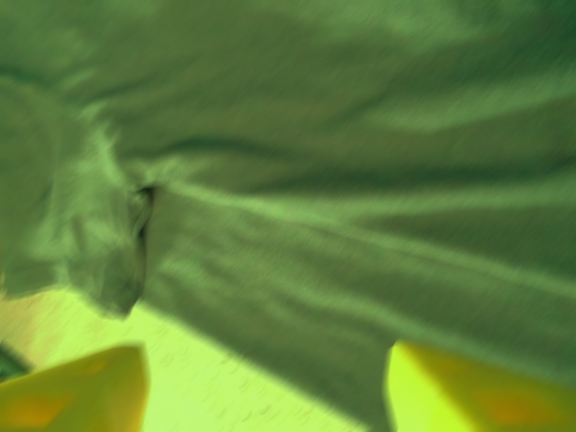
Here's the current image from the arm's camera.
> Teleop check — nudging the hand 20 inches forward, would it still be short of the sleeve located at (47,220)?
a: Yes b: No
b
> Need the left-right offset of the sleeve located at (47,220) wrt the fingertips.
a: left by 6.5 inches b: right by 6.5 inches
a
